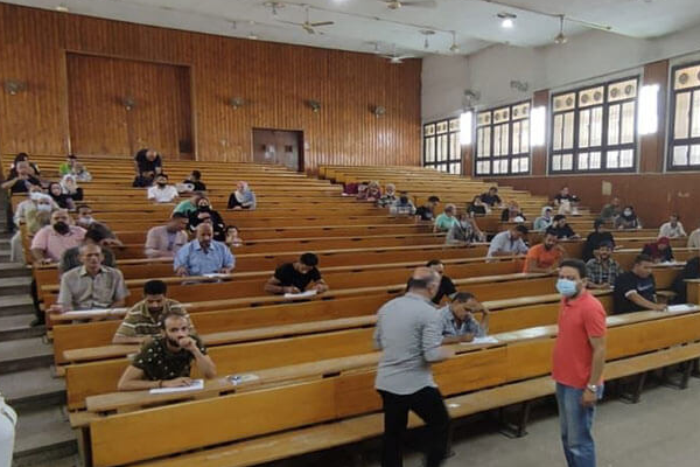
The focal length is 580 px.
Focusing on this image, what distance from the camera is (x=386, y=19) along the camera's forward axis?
41.3 feet

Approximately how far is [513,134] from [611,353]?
1138 centimetres

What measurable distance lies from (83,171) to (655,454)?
11419mm

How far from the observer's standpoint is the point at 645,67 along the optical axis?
11.1 meters

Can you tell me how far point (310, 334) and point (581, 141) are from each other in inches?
415

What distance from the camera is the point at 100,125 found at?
16372 mm

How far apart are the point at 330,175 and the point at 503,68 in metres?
5.55

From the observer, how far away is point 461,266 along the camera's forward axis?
7.24 metres

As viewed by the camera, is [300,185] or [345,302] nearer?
[345,302]

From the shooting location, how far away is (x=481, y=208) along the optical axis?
11.3 m

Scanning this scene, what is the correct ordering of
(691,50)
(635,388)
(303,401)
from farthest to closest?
(691,50), (635,388), (303,401)

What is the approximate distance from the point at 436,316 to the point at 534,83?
1238 centimetres

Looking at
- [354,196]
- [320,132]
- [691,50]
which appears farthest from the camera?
[320,132]

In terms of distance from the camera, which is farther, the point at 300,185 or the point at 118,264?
the point at 300,185

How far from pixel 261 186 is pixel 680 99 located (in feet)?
29.1

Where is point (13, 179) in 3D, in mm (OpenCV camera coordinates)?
(-5377, -846, 11231)

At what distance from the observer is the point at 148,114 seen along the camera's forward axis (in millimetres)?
16797

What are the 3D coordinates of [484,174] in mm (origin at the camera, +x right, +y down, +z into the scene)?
(3986, -1714, 16436)

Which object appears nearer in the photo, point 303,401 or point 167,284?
point 303,401

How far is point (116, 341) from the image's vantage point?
171 inches

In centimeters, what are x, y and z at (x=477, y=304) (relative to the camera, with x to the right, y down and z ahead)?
(107, 58, 462)

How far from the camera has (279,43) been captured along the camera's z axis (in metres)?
17.5

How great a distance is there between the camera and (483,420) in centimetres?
450
